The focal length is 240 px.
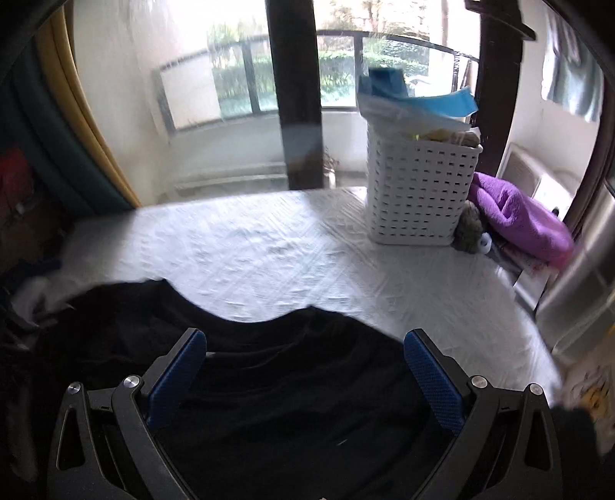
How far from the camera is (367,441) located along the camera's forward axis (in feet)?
0.373

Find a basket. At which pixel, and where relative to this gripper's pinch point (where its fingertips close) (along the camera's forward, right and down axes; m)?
(419,192), offset (0.047, 0.095, -0.093)

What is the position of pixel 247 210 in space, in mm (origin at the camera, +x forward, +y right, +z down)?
(311, -76, -68)

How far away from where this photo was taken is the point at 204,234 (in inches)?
11.29

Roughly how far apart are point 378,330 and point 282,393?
3.39 inches

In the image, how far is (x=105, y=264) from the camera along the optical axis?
27.0cm

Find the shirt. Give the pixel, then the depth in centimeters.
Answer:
(288, 392), 15.0 centimeters

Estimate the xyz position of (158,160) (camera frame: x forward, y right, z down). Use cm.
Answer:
(34.1, -26.1, -18.0)

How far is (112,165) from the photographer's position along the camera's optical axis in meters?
0.259

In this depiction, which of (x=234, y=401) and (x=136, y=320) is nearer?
(x=234, y=401)

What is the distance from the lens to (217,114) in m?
0.300

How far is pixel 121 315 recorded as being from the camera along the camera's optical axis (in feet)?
0.665

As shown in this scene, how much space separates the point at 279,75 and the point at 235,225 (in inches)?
8.53

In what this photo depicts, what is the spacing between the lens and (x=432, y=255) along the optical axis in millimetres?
226

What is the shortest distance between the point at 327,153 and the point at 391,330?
280mm

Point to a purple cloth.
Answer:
(515, 215)

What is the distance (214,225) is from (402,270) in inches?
9.27

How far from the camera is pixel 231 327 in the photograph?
189mm

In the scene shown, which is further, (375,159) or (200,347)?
(375,159)

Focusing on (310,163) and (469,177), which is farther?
(310,163)
